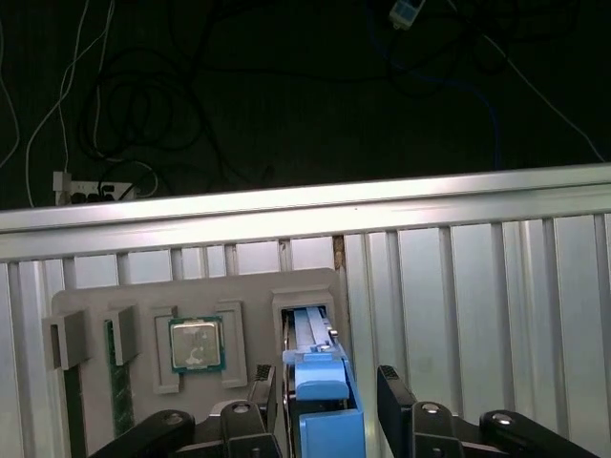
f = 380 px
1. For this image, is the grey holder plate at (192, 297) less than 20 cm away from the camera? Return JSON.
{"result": false}
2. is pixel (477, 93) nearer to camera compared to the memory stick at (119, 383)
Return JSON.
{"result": false}
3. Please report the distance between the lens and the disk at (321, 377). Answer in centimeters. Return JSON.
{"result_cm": 12.9}
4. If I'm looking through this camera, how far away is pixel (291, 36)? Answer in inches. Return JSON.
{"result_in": 44.0}
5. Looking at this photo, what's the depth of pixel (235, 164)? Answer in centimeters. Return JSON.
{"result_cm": 111.3}
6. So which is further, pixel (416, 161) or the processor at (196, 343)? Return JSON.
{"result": "pixel (416, 161)"}
